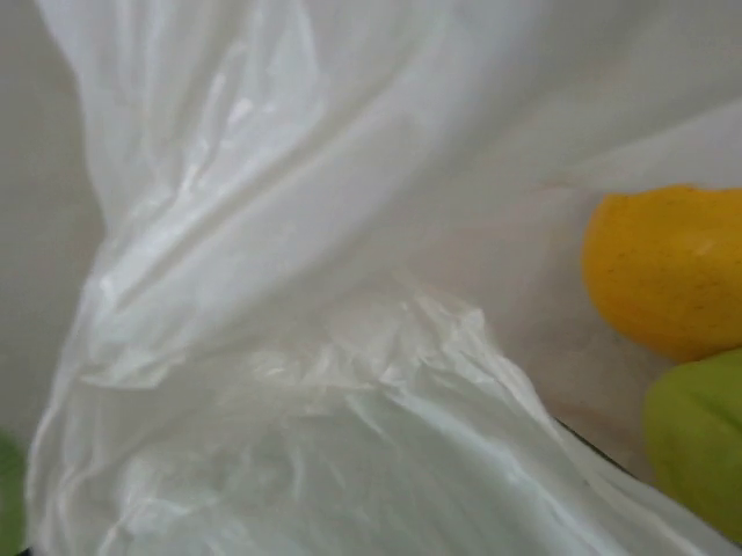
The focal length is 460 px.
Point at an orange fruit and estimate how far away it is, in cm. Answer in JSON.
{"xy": [663, 248], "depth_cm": 13.3}
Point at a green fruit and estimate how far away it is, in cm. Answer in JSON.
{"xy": [693, 404], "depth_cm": 11.2}
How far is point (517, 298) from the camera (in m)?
0.233
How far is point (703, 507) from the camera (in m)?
0.109
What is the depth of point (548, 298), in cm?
22.6
